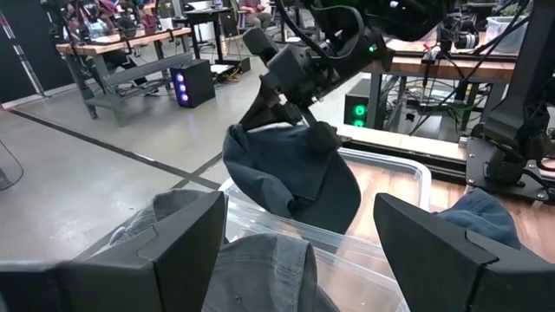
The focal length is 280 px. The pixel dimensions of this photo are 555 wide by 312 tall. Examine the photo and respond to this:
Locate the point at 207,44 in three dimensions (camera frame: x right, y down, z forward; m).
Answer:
(-1.198, -1.905, 4.681)

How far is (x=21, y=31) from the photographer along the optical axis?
3.710m

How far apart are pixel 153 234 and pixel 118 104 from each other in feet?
11.748

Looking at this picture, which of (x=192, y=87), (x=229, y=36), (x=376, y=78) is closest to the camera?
(x=376, y=78)

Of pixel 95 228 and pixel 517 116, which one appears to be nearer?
pixel 517 116

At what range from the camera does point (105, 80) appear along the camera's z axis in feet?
9.674

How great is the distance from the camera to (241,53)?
512.3 cm

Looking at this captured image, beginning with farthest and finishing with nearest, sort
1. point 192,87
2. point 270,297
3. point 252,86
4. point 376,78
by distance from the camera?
point 252,86, point 192,87, point 376,78, point 270,297

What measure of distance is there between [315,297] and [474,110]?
2.601m

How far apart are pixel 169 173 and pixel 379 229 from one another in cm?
234.2

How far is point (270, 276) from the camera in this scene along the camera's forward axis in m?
0.288

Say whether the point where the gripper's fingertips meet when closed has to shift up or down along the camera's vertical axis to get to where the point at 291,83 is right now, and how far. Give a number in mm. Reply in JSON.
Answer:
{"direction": "up", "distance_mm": 104}

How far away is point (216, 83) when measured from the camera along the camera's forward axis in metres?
4.233

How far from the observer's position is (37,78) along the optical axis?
13.074 feet

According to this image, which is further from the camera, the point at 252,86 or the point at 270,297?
the point at 252,86

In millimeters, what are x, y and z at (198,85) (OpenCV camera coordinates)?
(-1003, -904, 3466)

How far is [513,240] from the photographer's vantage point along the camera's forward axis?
0.392 m

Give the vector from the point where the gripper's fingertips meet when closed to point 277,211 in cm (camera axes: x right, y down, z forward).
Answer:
(-1.3, 4.6, 23.8)

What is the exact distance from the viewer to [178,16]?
350.2 cm

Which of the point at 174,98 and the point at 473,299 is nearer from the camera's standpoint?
the point at 473,299

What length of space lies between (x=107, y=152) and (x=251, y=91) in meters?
1.952

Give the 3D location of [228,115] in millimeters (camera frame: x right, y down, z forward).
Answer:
(-579, -487, 3205)

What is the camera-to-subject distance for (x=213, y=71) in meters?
4.209

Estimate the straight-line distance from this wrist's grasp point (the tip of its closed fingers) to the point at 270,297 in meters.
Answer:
0.217

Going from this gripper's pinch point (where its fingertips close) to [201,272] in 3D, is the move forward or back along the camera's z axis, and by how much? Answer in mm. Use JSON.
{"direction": "back", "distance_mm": 27}

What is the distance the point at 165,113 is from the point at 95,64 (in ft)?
2.752

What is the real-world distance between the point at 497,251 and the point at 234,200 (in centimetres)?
32.4
